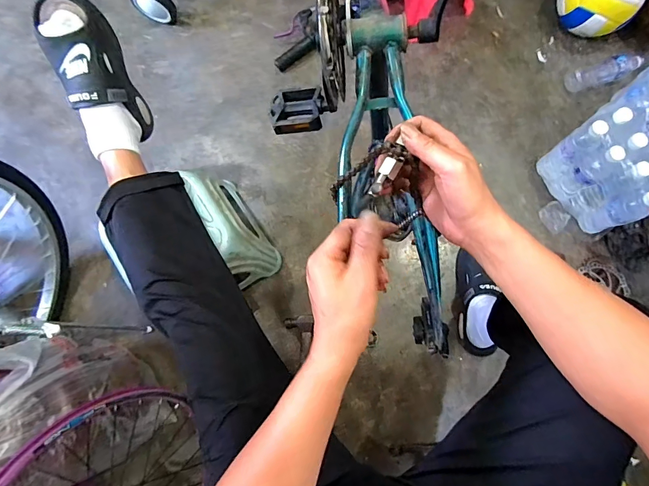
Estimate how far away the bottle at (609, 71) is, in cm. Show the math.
Edges: (565, 87), (643, 57)
True span: about 23.1 cm
Span in the image = sqrt((643 - 565)^2 + (87 - 57)^2) = 84 px
Focal length: about 370 px
Depth = focal length * true span / span in the image = 370 * 23.1 / 84 = 101.8 cm
